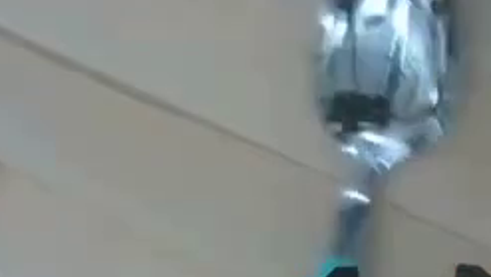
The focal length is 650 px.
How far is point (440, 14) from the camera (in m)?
0.165
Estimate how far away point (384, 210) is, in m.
0.187
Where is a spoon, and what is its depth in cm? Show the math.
Position in the image: (382, 38)
Edge pixels: (319, 104), (450, 104)
Apparent span = 450 - 319 = 131 px
Actual span ~ 3.6 cm
Depth = focal length * actual span / apparent span = 650 * 3.6 / 131 = 17.9 cm
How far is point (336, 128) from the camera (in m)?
0.182
